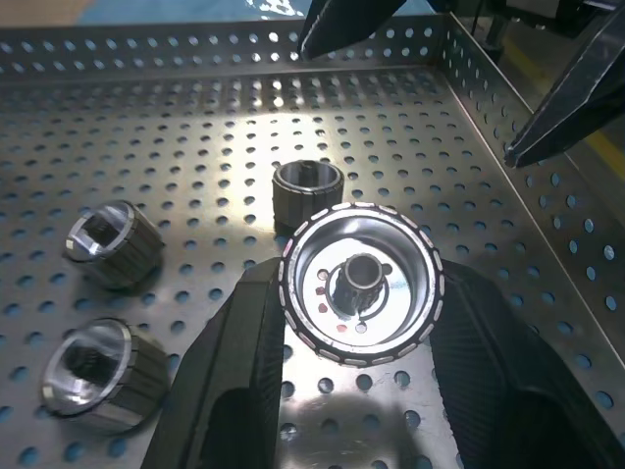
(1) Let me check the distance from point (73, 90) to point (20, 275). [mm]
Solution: around 178 millimeters
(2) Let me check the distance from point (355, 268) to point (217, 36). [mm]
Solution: around 275 millimeters
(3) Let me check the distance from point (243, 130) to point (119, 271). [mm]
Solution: around 130 millimeters
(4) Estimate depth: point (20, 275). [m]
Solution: around 0.190 meters
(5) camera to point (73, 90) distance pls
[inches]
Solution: around 11.8 inches
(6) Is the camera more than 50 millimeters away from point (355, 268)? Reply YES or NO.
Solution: YES
